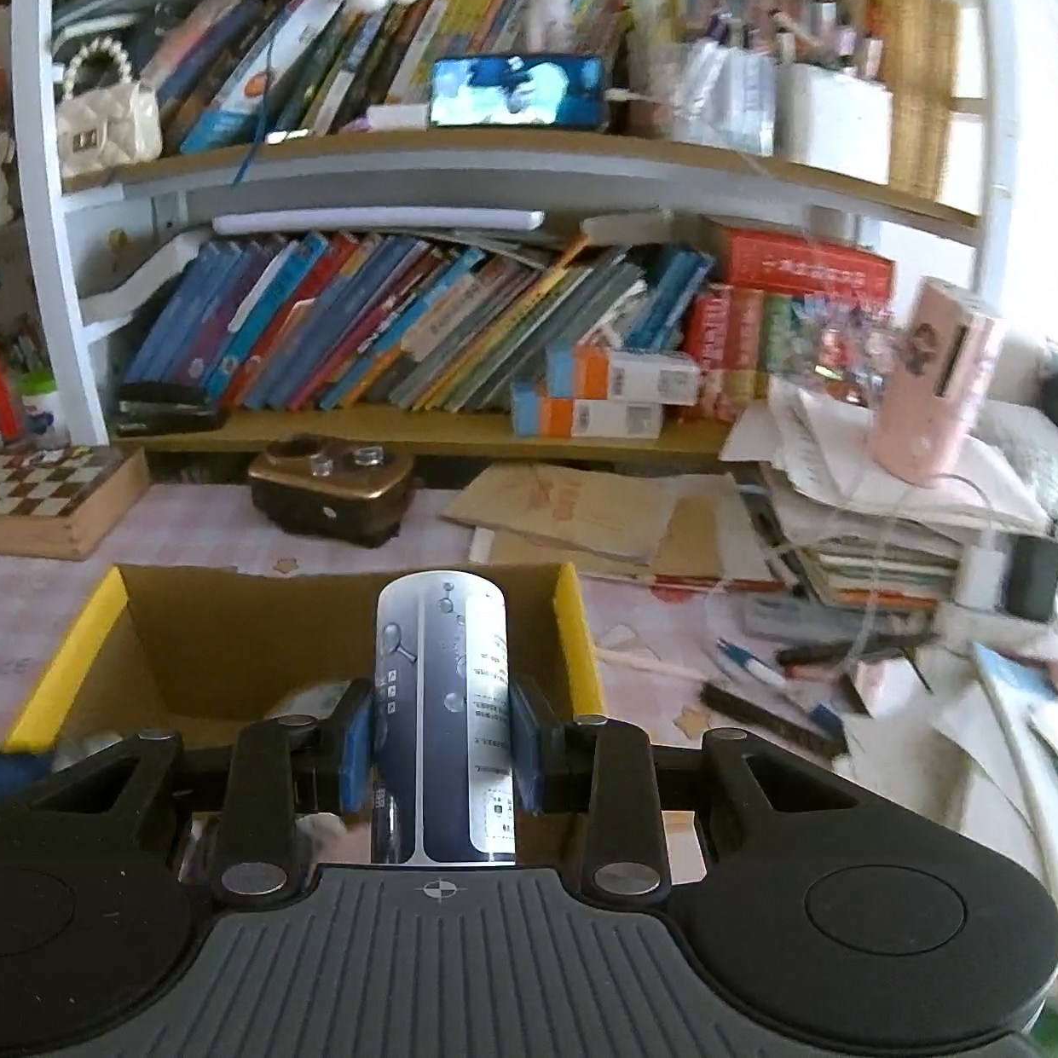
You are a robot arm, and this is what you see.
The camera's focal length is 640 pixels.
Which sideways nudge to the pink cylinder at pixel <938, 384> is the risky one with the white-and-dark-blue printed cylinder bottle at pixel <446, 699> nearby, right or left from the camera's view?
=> left
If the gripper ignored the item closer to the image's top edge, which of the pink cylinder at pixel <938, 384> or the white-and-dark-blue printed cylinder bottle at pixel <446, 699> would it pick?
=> the white-and-dark-blue printed cylinder bottle
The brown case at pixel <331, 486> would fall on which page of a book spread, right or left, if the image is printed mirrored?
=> right
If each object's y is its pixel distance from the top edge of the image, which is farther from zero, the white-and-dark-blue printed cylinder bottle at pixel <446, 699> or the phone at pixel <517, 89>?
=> the white-and-dark-blue printed cylinder bottle
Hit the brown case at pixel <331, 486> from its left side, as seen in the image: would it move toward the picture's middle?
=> yes
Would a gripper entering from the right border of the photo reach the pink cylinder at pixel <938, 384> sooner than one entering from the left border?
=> yes
